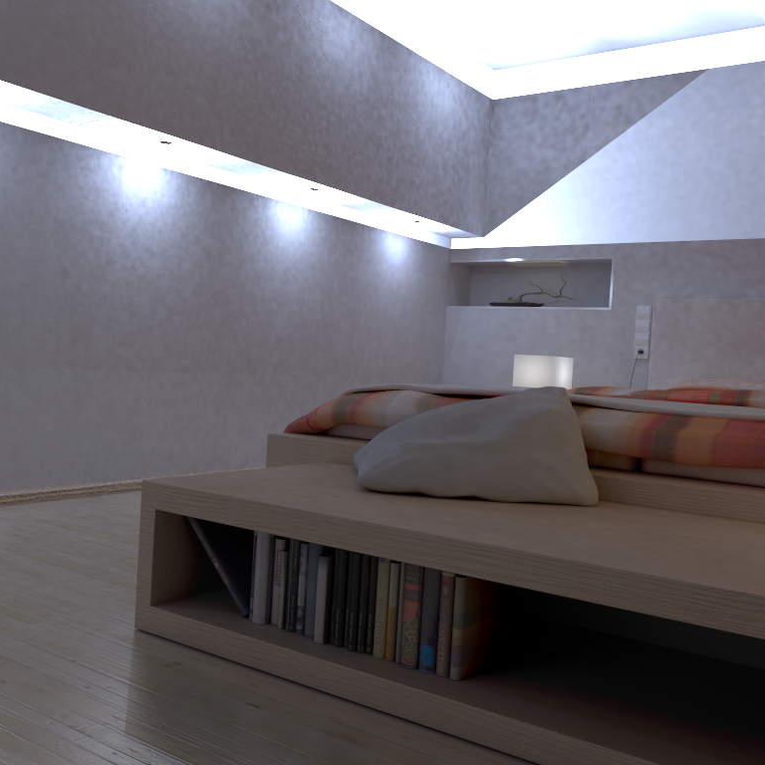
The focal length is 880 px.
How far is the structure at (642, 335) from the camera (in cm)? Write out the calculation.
Edge pixels: (643, 305), (641, 358)
True size ≈ 29.0 cm
Size in the image = √((643 - 641)² + (358 - 305)²) = 53 px
Distance = focal length × true size / size in the image = 880 × 29.0 / 53 = 481.5 cm
